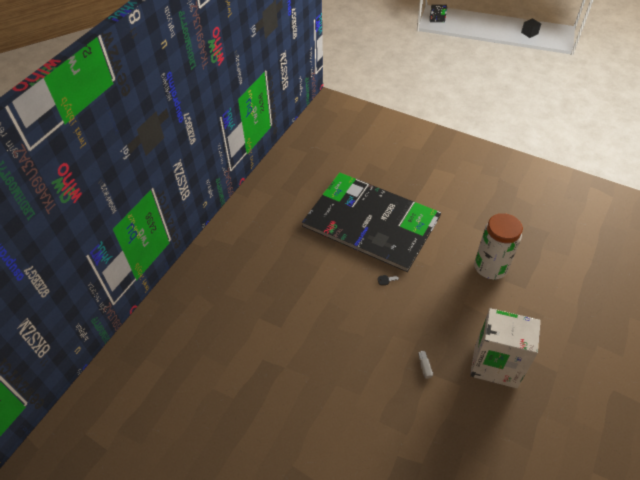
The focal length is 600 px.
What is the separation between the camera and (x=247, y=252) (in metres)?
1.202

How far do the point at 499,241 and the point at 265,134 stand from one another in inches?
22.80

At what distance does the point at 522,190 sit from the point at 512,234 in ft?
0.895

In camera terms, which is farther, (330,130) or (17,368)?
(330,130)

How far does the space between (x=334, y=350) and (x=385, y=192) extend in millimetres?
383

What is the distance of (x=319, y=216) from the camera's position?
1.239 metres

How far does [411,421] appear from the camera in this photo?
3.222 feet

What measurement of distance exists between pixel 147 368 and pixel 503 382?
2.010 feet

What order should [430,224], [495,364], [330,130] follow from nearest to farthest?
[495,364], [430,224], [330,130]

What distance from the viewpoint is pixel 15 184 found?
0.774 metres

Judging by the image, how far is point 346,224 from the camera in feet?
4.017

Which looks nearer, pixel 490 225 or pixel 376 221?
pixel 490 225

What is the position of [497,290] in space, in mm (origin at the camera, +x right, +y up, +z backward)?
(336, -96, -1136)

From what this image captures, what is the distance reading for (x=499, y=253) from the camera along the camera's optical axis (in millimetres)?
1081

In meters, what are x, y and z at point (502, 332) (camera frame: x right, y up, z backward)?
(0.285, -0.144, -0.934)

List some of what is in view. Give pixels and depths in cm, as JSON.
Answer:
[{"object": "box", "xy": [505, 348], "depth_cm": 92.9}, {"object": "jar", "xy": [498, 246], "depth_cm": 106.8}]

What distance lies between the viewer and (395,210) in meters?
1.245

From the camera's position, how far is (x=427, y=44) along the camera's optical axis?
284.8 centimetres
